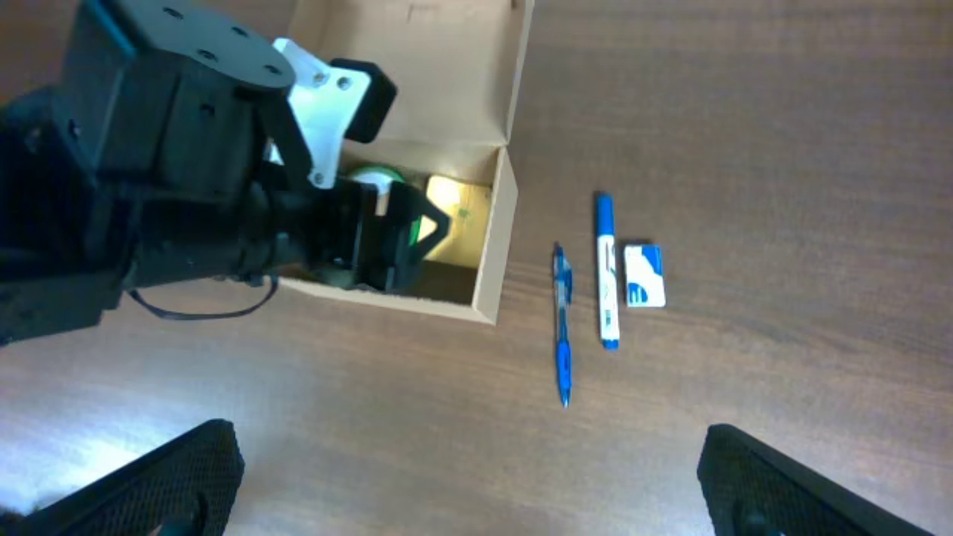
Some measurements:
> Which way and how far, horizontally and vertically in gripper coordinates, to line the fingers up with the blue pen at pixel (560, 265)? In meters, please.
The in-plane displacement from the gripper axis to the blue pen at pixel (560, 265) amounts to 0.08 m right and 0.11 m down.
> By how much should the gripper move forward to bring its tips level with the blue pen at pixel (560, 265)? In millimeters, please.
Around 337 mm to go.
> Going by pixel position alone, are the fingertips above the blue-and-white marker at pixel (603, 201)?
No.
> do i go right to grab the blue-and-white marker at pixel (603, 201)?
Yes
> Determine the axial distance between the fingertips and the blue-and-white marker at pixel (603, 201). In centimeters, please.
Approximately 36 cm.
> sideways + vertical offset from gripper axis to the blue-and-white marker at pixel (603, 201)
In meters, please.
It's 0.12 m right and 0.06 m down in the gripper's frame.
